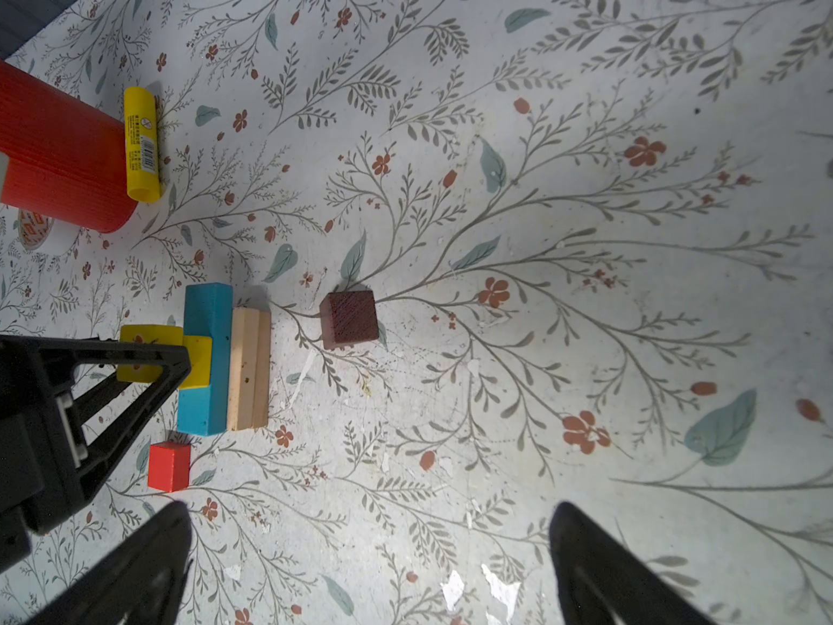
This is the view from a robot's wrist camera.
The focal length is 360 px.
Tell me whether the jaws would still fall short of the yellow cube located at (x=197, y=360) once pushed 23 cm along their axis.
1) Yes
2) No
2) No
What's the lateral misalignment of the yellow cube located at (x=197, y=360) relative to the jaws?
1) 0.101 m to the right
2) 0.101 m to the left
2) 0.101 m to the left
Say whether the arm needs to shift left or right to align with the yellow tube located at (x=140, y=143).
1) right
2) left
2) left
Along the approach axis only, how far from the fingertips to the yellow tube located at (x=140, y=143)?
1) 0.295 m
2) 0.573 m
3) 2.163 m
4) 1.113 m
1) 0.295 m
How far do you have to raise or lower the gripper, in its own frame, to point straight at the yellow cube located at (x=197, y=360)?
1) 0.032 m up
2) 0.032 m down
2) 0.032 m down
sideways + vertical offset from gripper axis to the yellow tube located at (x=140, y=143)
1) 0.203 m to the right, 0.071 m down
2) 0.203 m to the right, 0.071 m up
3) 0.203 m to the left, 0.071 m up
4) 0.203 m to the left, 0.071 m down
3) 0.203 m to the left, 0.071 m up
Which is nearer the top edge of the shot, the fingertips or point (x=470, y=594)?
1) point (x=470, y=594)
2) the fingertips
2) the fingertips
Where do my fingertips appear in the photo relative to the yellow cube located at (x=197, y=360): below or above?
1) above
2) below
2) below
